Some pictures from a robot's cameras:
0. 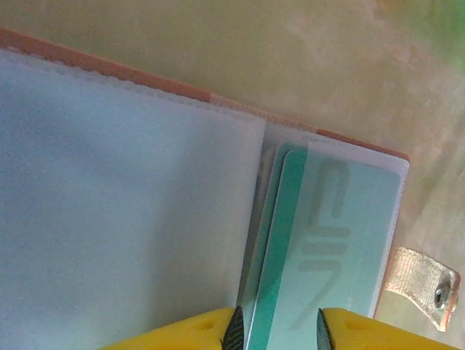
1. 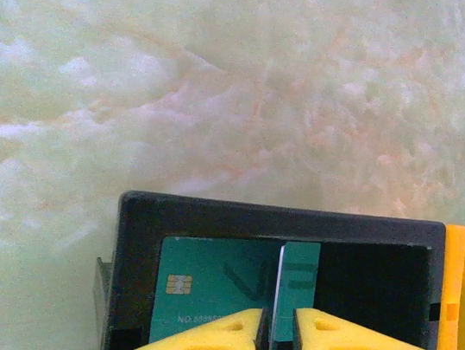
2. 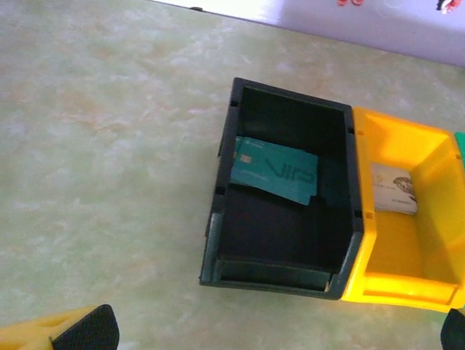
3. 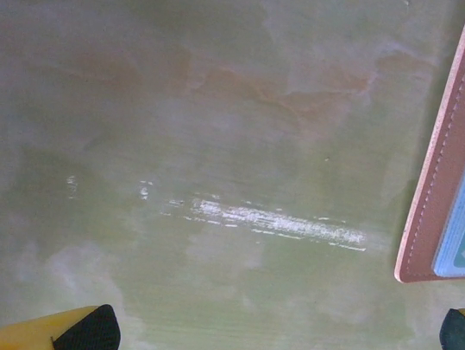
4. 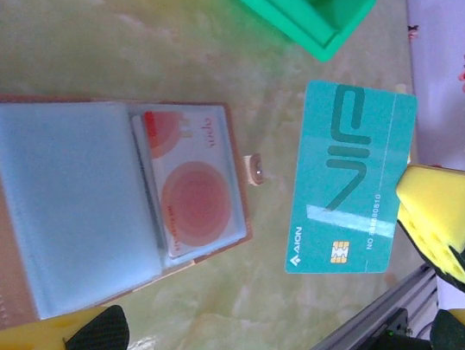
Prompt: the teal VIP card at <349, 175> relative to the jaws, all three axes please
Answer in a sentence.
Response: The fingertips need to go 30 mm right, 7 mm up and 69 mm forward.

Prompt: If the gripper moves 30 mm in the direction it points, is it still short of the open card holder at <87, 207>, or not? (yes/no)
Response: yes

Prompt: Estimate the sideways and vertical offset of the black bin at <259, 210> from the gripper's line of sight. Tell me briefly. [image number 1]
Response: Approximately 6 mm left and 23 mm up.

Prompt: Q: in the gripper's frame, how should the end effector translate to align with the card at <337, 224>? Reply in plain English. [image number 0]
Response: 19 mm right and 9 mm up to line up with the card at <337, 224>.

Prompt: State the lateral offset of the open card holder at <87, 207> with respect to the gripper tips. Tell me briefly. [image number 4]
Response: Best guess: 94 mm left.

